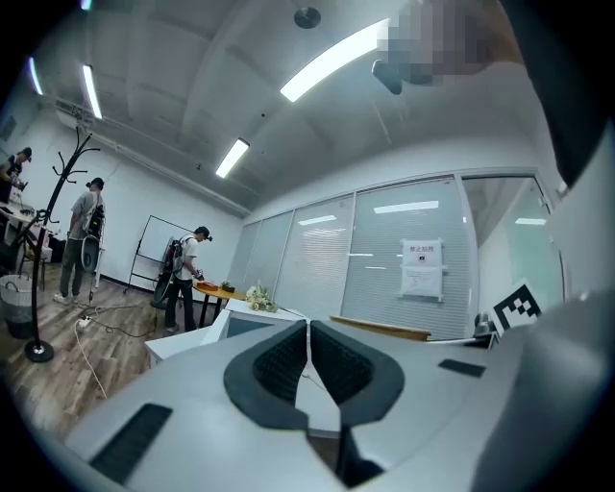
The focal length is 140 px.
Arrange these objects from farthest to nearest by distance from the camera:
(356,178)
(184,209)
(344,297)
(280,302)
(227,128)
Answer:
(184,209) > (227,128) > (280,302) > (356,178) > (344,297)

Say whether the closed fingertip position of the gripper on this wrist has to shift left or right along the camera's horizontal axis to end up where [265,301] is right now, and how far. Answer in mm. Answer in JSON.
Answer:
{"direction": "left", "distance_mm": 246}

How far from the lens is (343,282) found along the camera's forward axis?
5.001ft

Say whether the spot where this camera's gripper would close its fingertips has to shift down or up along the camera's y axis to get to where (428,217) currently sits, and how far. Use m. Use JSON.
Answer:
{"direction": "up", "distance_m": 0.326}

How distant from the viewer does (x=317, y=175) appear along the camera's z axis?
246.0 centimetres

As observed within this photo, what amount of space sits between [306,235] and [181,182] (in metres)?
3.561

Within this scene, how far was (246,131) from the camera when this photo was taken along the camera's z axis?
247.4 centimetres

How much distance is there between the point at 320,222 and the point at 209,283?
2.331m

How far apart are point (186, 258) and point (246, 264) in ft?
5.092

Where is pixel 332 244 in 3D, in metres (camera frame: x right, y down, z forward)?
(0.311, -0.028, 1.779)

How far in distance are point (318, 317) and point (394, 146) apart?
243.1 centimetres

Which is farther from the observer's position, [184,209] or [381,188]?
[184,209]

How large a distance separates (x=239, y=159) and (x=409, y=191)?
390.4cm

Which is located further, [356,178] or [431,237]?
[356,178]

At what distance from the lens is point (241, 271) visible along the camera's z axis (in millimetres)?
3433

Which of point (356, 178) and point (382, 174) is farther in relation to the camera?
point (356, 178)

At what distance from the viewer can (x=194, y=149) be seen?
3001 mm

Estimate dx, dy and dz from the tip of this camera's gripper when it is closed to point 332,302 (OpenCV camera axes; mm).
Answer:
(261, 566, 1437)

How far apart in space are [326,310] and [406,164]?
1961 millimetres

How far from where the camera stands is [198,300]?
333.7 cm

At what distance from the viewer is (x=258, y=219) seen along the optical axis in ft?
11.848

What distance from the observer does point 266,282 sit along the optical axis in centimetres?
254.9

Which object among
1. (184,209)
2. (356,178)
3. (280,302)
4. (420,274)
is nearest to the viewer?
(420,274)

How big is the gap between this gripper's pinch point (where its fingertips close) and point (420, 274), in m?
1.343

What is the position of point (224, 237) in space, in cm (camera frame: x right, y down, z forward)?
(-249.0, -27.0, 397.7)

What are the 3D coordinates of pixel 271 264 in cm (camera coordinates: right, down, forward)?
(-66.7, 32.9, 259.9)

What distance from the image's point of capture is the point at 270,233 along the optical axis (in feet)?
9.673
